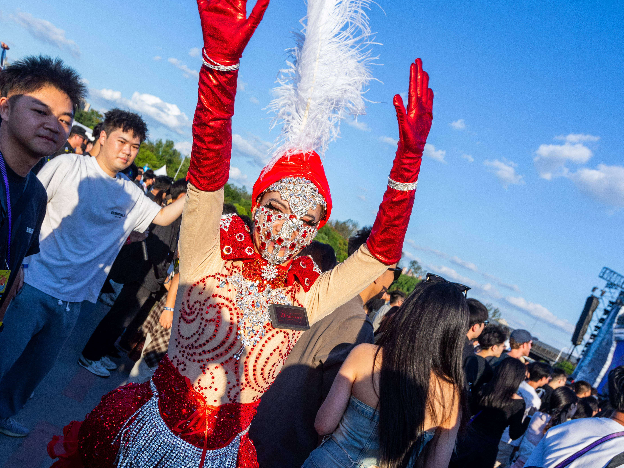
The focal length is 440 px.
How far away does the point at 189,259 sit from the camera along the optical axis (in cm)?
172

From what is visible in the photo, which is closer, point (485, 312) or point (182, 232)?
point (182, 232)

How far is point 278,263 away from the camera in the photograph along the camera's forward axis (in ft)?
6.09

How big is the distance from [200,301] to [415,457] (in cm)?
125

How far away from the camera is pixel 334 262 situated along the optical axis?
353 centimetres

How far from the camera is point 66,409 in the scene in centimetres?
368

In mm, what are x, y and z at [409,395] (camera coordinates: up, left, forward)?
(-739, -445, 2005)

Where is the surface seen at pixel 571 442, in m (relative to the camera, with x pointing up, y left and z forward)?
(-1.18, -1.47, 2.51)

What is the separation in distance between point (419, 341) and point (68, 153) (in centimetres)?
311

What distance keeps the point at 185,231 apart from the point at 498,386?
3.30 meters

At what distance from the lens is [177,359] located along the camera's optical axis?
5.70 feet

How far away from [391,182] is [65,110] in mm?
1798

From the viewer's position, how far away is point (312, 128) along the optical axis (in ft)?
6.35

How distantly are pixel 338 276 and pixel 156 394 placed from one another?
0.89 meters

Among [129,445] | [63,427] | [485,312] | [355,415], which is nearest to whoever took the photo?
[129,445]

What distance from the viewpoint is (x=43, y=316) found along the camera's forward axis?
10.1 ft

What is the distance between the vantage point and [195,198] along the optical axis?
5.27 feet

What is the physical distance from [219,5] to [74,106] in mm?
1542

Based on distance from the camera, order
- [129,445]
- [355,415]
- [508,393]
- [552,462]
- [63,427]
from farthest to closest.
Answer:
[508,393] → [63,427] → [552,462] → [355,415] → [129,445]

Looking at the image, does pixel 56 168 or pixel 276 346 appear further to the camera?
pixel 56 168

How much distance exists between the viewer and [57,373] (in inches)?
164

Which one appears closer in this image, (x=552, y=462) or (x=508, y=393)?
(x=552, y=462)

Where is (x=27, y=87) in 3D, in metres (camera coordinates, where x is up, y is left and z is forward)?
(0.75, 1.46, 2.25)
